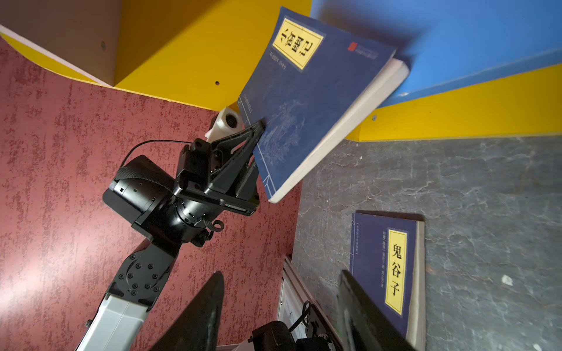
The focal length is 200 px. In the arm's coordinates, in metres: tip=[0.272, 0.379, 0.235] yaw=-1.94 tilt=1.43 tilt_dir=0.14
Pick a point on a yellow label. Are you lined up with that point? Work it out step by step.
Yellow label: pixel (297, 41)
Going straight down, the gripper lands at: (559, 288)
Gap right in the picture: about 0.016 m, ignoring height (the point only appears left of the landing spot because of the viewpoint)
Gap up in the picture: about 0.193 m
Picture right, in the arm's axes = (cos(yaw), sin(yaw)) = (cos(-1.94), sin(-1.94)) = (-0.361, -0.933)
Picture up, in the arm's axes = (-sin(yaw), cos(yaw)) = (0.933, -0.361)
Move = gap right * picture right + gap up * picture up = 0.016 * (-0.361, -0.933) + 0.193 * (0.933, -0.361) = (0.174, -0.085) m
Target = tip + move = (0.272, 0.379) + (0.174, -0.085) = (0.446, 0.294) m
Distance to move = sqrt(0.174^2 + (-0.085)^2) = 0.194 m
Lined up (within 0.02 m)? 0.194 >= 0.02, so no
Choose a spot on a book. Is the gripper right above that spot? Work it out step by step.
Book: pixel (325, 76)
Going straight down, the gripper lands at: (559, 288)
Gap right in the picture: about 0.027 m, ignoring height (the point only appears left of the landing spot because of the viewpoint)
Gap up in the picture: about 0.130 m
Picture right, in the arm's axes = (cos(yaw), sin(yaw)) = (cos(-1.94), sin(-1.94)) = (-0.361, -0.933)
Picture up, in the arm's axes = (-sin(yaw), cos(yaw)) = (0.933, -0.361)
Move = gap right * picture right + gap up * picture up = 0.027 * (-0.361, -0.933) + 0.130 * (0.933, -0.361) = (0.112, -0.072) m
Target = tip + move = (0.272, 0.379) + (0.112, -0.072) = (0.384, 0.307) m
Distance to move = sqrt(0.112^2 + (-0.072)^2) = 0.133 m
Lined up (within 0.02 m)? 0.133 >= 0.02, so no
